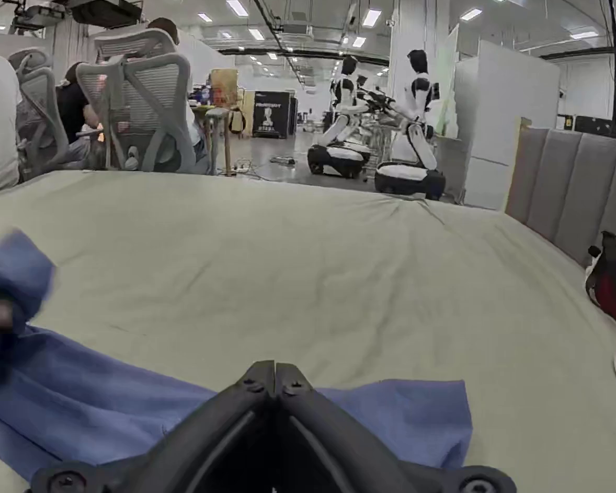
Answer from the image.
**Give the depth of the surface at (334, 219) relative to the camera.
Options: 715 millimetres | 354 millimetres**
715 millimetres

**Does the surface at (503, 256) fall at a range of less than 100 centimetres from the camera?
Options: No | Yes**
Yes

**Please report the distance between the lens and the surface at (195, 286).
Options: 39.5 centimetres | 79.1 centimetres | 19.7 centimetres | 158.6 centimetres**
39.5 centimetres

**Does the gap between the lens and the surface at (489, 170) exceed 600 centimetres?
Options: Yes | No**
No

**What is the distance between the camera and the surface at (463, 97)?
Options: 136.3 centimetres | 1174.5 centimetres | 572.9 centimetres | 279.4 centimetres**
279.4 centimetres

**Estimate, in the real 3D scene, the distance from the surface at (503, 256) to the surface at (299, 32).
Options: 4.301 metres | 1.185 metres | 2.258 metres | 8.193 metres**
8.193 metres

